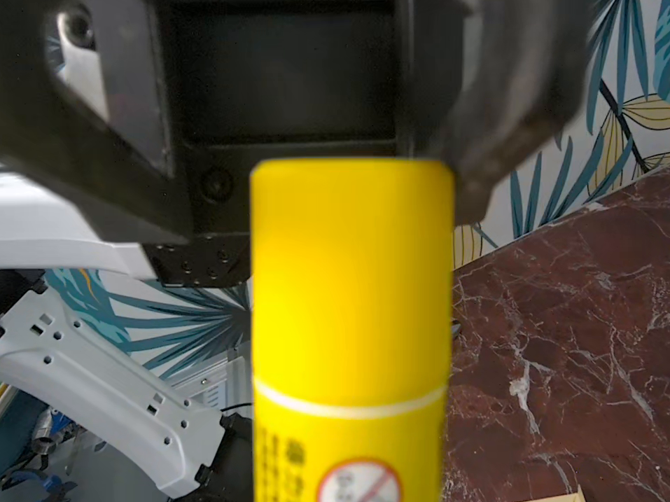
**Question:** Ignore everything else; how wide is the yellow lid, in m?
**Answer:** 0.023

